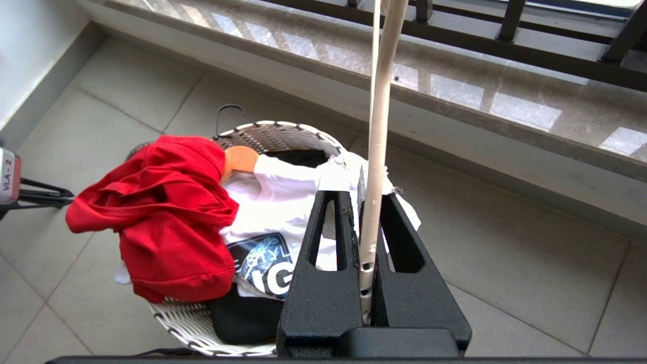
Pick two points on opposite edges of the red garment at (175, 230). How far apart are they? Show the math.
Physical size ≈ 23.6 cm
Endpoints: (126, 162), (222, 295)
Size in pixels = √((222 − 126)² + (295 − 162)²) = 164 px
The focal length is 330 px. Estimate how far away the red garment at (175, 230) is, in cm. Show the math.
Depth = focal length × physical size ÷ size in pixels = 330 × 23.6 ÷ 164 = 47.5 cm
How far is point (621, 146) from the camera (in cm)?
41.9
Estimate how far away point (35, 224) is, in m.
1.060
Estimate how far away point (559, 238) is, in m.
0.636
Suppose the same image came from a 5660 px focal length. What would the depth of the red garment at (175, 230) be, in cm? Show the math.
Depth = focal length × physical size ÷ size in pixels = 5660 × 23.6 ÷ 164 = 814.5 cm
